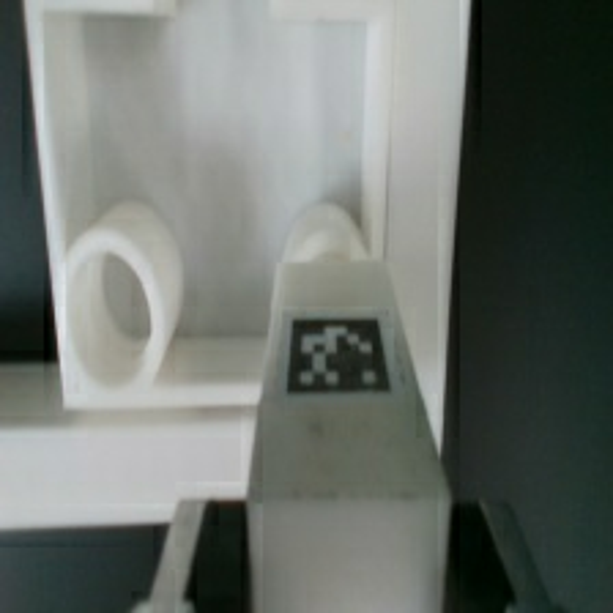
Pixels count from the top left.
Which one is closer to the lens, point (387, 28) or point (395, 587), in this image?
point (395, 587)
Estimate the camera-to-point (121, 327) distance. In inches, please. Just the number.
6.4
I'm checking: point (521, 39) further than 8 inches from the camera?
Nope.
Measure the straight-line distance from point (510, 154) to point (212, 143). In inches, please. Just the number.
4.3
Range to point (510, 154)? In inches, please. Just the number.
6.3
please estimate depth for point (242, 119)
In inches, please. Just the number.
6.0
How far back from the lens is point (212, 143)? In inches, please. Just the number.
6.1
